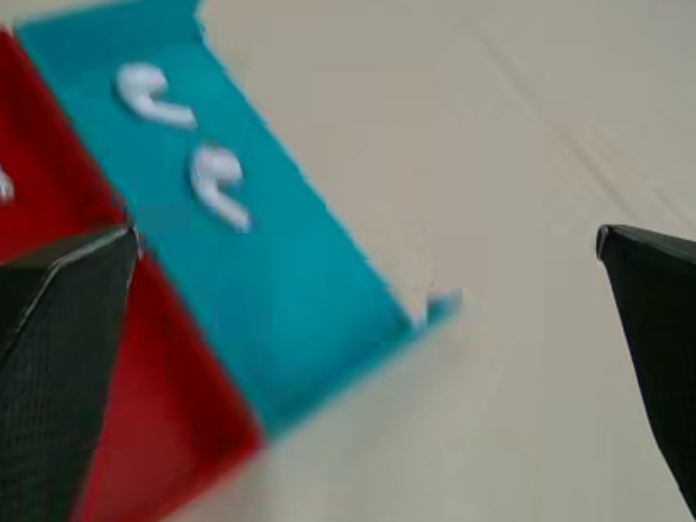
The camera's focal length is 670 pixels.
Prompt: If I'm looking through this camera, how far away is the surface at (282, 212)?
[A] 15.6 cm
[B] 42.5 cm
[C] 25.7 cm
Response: [C] 25.7 cm

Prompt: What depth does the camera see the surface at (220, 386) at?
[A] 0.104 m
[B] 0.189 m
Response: [B] 0.189 m

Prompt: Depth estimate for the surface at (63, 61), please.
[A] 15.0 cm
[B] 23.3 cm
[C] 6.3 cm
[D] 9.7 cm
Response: [B] 23.3 cm

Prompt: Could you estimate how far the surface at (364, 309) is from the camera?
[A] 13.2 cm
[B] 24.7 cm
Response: [B] 24.7 cm

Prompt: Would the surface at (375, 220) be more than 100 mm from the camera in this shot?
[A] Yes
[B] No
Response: [A] Yes

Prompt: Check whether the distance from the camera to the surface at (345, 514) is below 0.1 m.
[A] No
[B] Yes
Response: [A] No

